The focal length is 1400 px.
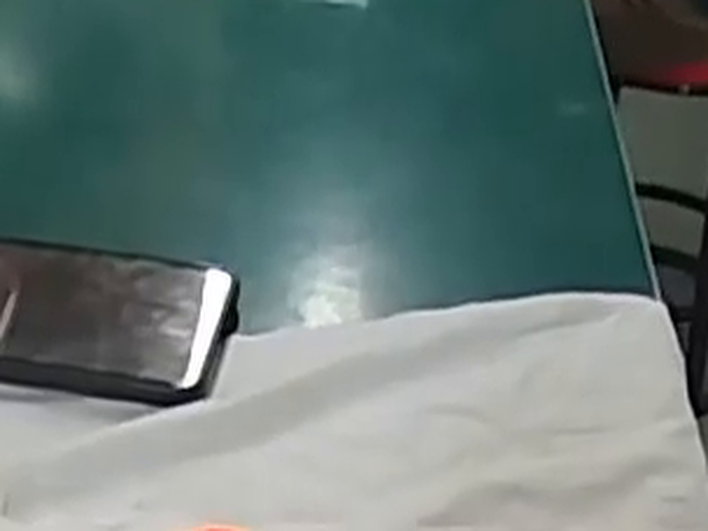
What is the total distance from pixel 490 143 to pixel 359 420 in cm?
23.2

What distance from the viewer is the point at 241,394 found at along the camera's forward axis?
1.568 feet

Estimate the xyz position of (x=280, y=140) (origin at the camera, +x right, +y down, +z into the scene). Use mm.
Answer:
(-36, -60, 676)

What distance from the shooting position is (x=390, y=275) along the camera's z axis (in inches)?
22.27

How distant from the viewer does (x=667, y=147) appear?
1780 millimetres

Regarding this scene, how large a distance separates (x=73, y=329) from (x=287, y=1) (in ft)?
1.26

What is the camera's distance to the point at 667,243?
190.2 cm

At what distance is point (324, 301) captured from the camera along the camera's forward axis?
1.777 ft

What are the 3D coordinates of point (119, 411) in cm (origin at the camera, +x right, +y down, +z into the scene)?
(-8.0, 5.0, 47.6)

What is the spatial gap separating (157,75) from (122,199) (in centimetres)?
14.1

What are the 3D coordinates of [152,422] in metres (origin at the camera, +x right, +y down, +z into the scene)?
(-0.068, 0.053, 0.468)

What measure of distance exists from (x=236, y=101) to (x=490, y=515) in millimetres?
331

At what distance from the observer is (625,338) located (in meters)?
0.52

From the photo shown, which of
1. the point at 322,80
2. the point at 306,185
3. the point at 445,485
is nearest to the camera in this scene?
the point at 445,485

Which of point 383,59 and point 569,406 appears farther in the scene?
point 383,59

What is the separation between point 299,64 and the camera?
75.6 cm

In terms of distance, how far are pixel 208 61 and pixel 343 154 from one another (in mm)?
134

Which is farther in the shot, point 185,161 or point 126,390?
point 185,161

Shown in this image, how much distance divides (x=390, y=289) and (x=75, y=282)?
0.12 meters

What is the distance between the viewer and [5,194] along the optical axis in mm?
636

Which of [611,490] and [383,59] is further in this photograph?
[383,59]

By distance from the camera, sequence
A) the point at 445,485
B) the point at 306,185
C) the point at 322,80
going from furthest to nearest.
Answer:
the point at 322,80, the point at 306,185, the point at 445,485

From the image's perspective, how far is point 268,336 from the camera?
515 mm
